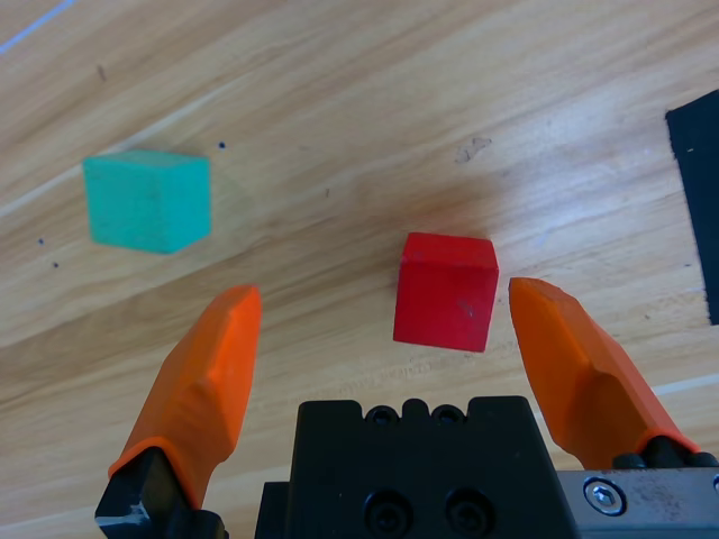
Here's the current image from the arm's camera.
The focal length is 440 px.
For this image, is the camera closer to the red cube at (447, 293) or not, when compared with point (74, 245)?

yep

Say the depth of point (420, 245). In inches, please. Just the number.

7.9

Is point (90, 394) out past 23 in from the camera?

nope

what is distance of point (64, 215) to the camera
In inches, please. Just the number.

10.0

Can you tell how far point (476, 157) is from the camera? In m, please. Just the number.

0.201

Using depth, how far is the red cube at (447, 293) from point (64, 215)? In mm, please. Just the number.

223

